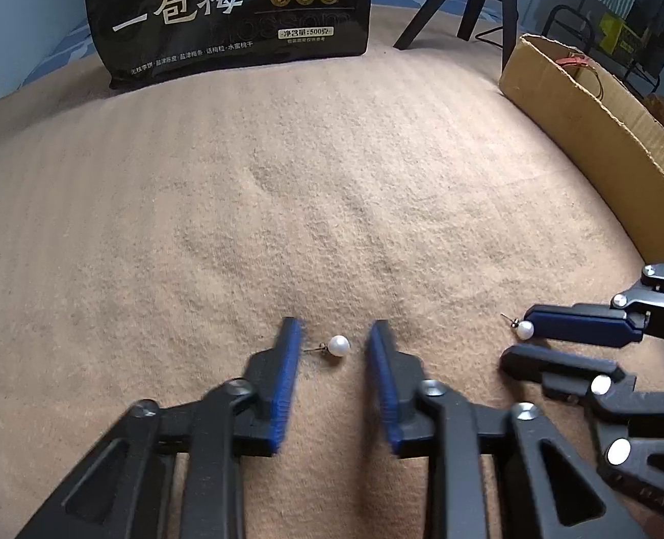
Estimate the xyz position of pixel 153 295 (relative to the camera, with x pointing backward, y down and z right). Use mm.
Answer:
(-124, 13, -80)

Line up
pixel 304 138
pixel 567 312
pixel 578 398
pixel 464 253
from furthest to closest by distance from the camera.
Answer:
pixel 304 138, pixel 464 253, pixel 567 312, pixel 578 398

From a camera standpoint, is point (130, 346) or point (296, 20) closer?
point (130, 346)

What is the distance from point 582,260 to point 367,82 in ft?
0.660

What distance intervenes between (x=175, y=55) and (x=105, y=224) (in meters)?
0.163

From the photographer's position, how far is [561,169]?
0.619 feet

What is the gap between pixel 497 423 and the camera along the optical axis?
6.7cm

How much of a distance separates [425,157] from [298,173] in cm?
7.7

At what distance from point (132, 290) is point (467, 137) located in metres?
0.222

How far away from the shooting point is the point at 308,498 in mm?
94

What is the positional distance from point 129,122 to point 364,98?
17.5cm

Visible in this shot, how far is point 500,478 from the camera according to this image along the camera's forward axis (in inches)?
2.25

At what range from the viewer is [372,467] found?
0.102m

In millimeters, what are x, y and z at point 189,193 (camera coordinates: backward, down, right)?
(-151, -39, -76)

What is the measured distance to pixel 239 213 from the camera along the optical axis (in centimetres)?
14.8

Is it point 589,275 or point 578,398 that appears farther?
point 589,275

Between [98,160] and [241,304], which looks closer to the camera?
[241,304]

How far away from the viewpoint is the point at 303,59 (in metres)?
0.225

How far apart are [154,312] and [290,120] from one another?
139 mm

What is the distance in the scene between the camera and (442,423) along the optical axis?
0.219ft

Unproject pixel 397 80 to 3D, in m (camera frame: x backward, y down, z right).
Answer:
(-0.218, -0.153, 0.053)

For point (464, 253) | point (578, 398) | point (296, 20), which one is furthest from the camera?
point (296, 20)

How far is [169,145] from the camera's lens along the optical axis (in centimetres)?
16.6
